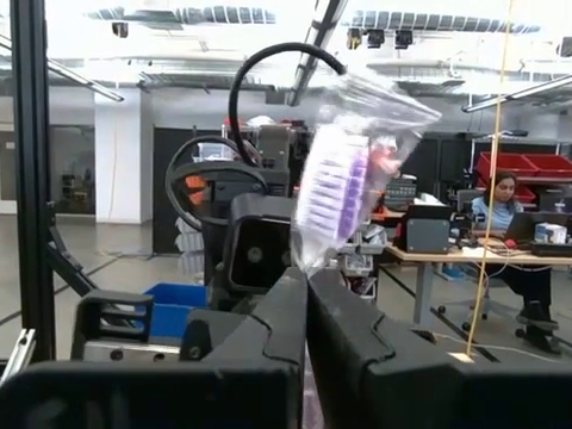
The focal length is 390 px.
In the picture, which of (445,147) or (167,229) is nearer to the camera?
(167,229)

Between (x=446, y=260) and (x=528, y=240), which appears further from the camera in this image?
(x=528, y=240)

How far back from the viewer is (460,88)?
4.83m

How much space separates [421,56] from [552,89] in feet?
5.55

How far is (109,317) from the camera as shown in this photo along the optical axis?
19.0 centimetres

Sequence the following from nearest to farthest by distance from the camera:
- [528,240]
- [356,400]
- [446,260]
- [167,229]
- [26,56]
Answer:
[356,400]
[26,56]
[446,260]
[528,240]
[167,229]

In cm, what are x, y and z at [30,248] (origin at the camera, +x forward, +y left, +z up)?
(52.8, 36.8, -4.9)

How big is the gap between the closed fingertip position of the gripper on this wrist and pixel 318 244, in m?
0.01

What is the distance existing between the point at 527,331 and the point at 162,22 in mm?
4142

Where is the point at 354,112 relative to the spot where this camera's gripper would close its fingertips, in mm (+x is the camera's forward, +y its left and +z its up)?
(15, -18, 52)

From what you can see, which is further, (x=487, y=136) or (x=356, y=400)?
(x=487, y=136)

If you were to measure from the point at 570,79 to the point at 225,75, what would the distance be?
4.06 metres

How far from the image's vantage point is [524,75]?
4.72m

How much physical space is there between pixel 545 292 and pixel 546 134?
3147 millimetres

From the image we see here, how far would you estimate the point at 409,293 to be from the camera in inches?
144.87

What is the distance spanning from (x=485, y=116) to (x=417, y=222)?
141.88 inches

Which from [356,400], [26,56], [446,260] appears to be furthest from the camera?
[446,260]

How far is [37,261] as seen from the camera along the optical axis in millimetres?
531

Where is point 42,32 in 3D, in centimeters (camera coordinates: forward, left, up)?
(51.1, 33.9, 25.3)

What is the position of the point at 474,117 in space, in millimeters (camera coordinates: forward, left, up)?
(4980, -2384, 1230)

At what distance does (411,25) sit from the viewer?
3.84 meters

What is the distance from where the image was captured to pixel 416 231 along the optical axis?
2146 mm

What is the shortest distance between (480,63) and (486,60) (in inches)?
2.67

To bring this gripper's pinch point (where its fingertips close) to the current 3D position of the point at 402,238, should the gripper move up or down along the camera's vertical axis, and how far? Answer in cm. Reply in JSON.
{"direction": "down", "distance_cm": 12.0}

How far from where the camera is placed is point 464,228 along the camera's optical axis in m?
2.60

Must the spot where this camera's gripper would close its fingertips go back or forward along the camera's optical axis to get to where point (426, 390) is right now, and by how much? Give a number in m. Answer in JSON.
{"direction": "back", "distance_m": 0.068}

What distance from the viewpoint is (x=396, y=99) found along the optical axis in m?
0.12
